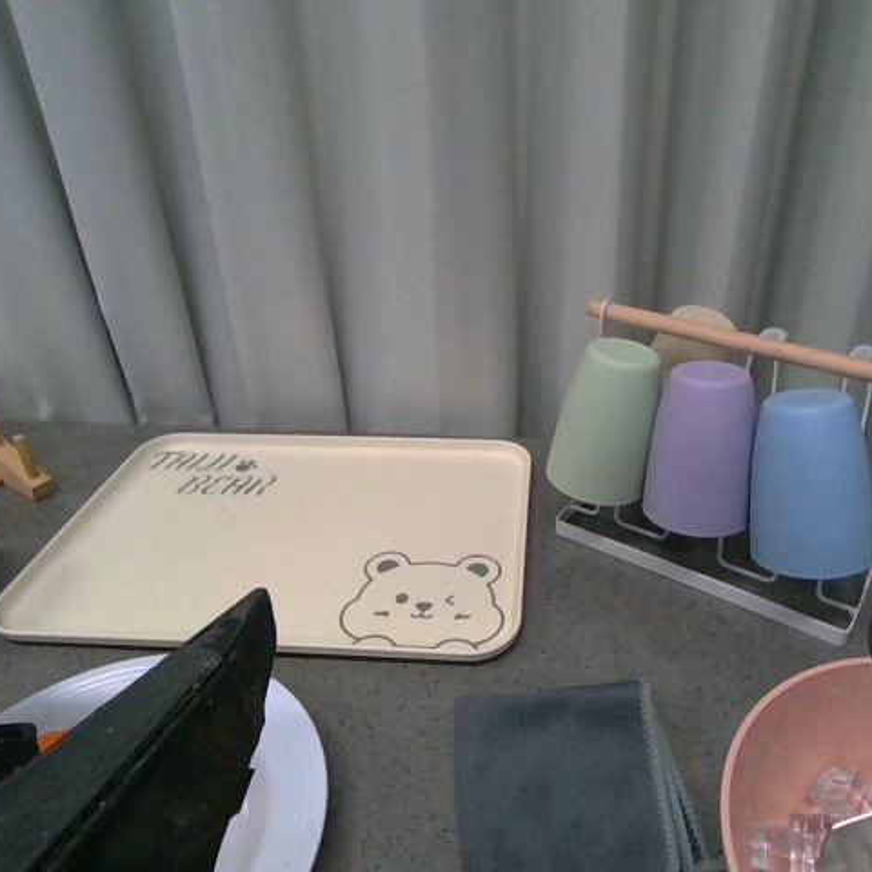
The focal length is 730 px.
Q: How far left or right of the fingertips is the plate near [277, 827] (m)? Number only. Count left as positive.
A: +0.120
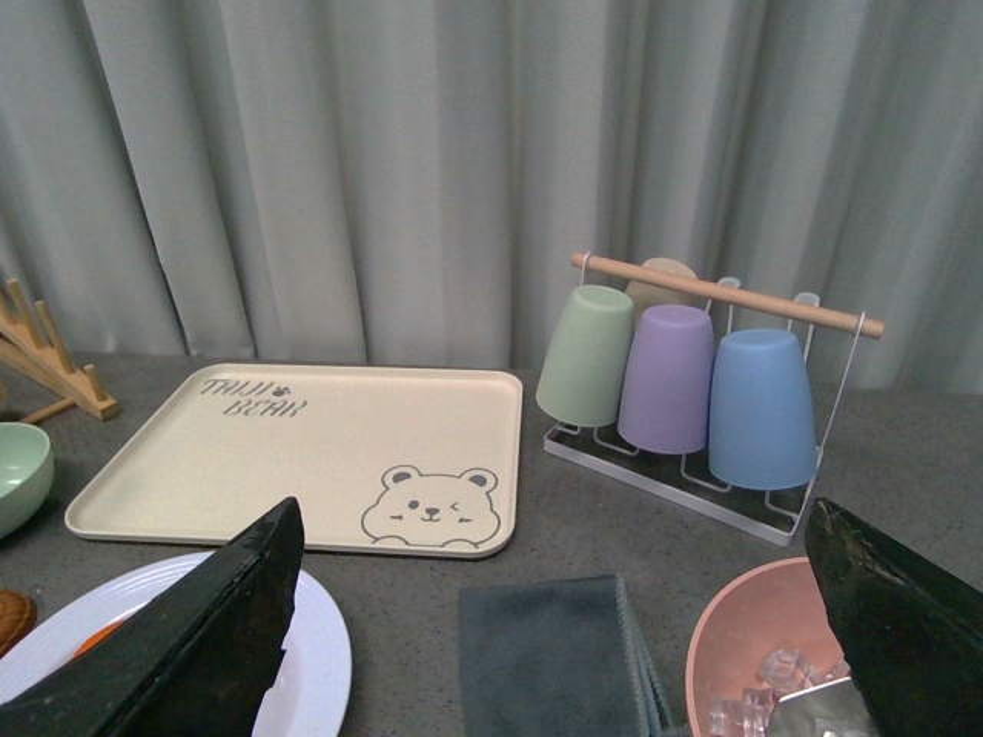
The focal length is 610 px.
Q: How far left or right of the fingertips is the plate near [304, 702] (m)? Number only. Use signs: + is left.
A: +0.120
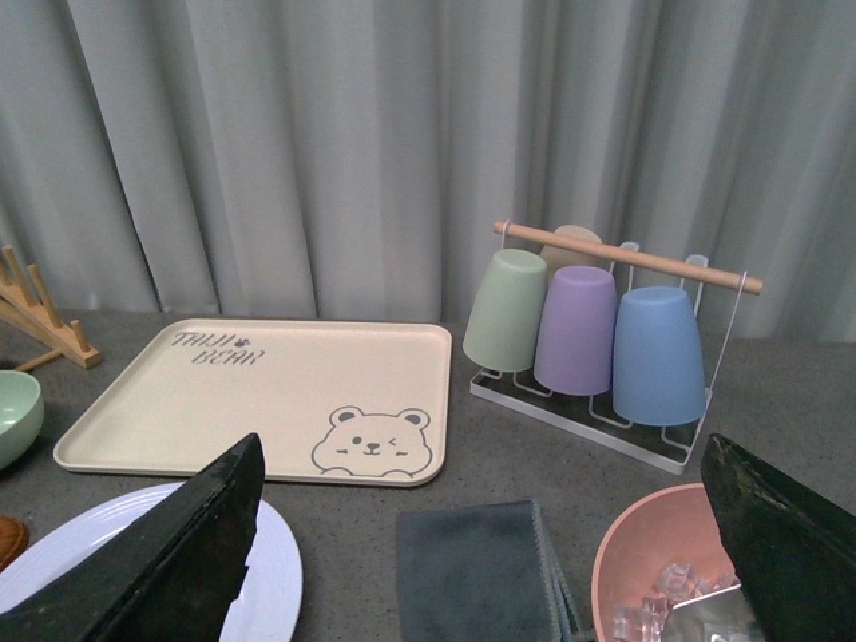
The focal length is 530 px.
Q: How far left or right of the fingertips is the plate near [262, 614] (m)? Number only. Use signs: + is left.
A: +0.122
